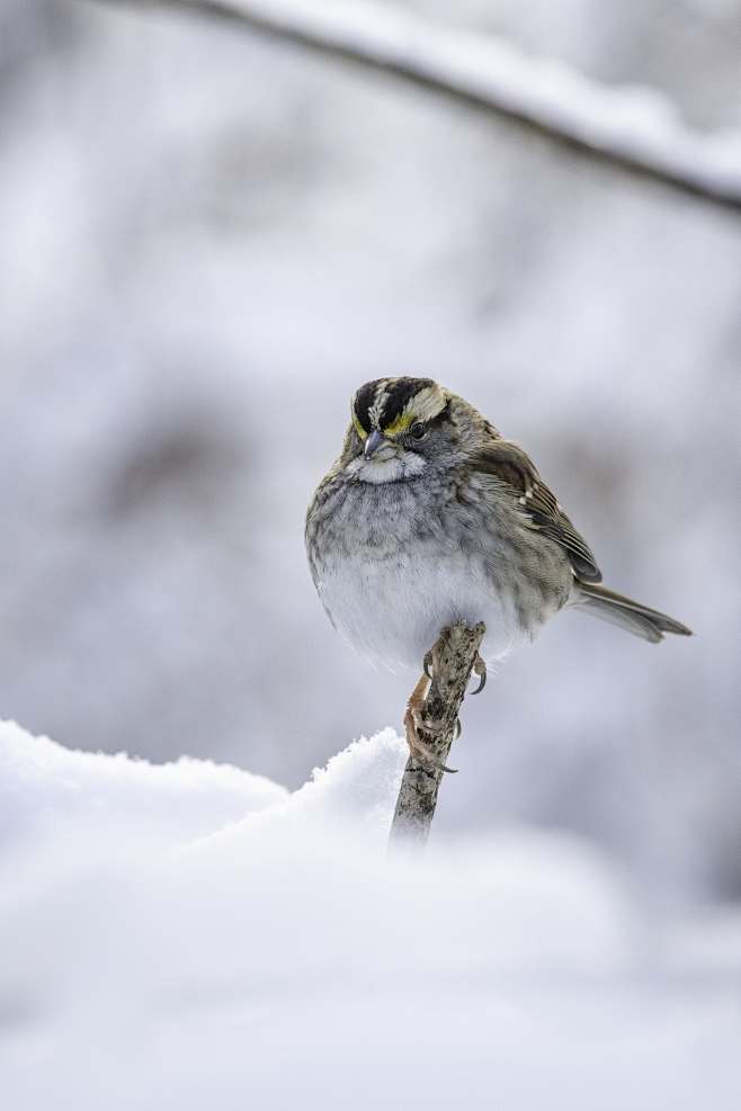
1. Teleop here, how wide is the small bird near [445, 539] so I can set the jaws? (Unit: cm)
About 7.5cm
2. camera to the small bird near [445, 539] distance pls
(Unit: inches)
About 21.3in
